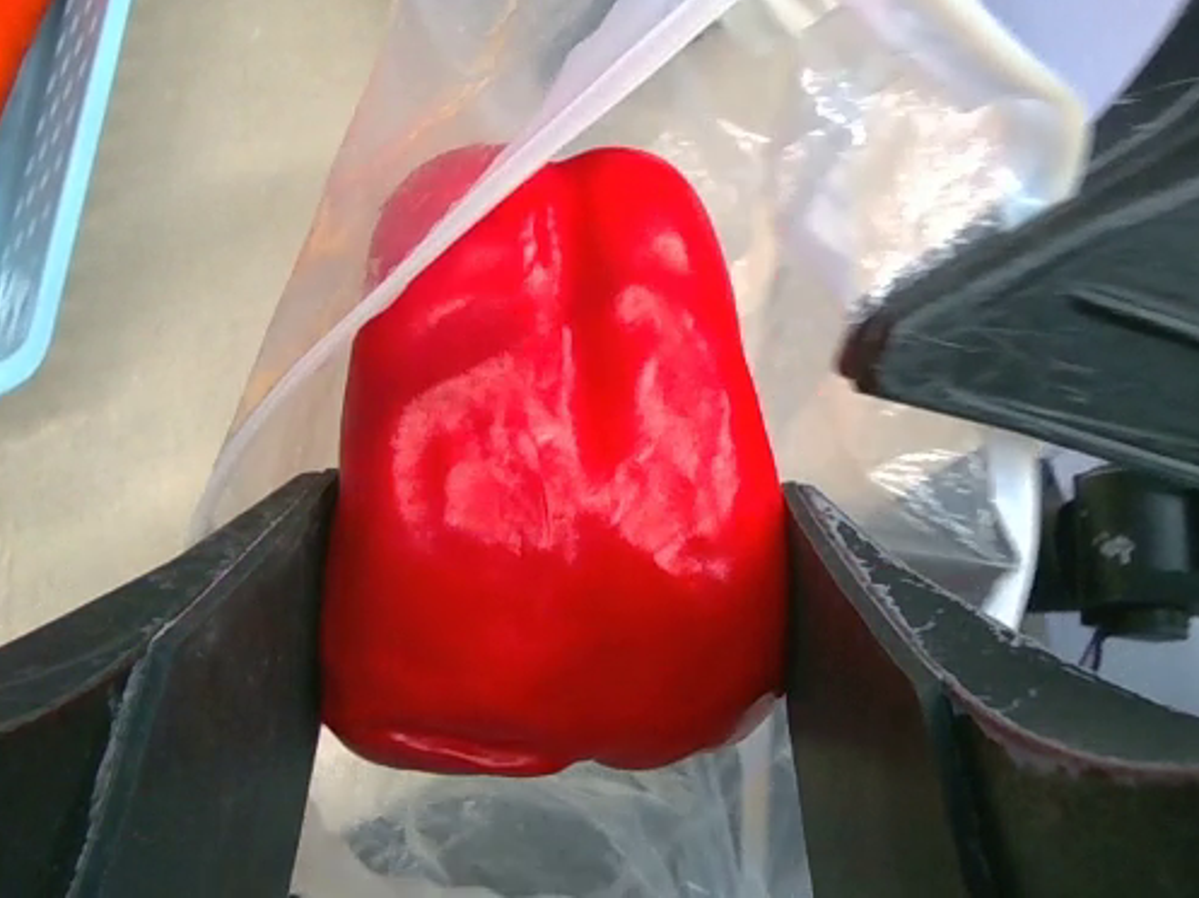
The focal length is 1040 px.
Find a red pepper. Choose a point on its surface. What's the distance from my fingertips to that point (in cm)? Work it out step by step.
Where the fingertips would meet: pixel (562, 496), depth ≈ 14.8 cm
Red pepper: pixel (553, 582), depth ≈ 11.9 cm
Ahead = object depth - fingertip depth = 11.9 - 14.8 = -2.9 cm
Right of the fingertips ≈ 0.0 cm
Down from the fingertips ≈ 0.5 cm
Straight-line distance = √(ahead² + right² + down²) = √((-2.9)² + 0.0² + 0.5²) = 2.9 cm
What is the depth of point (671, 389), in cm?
13.0
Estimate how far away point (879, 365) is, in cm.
15.6
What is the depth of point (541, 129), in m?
0.137
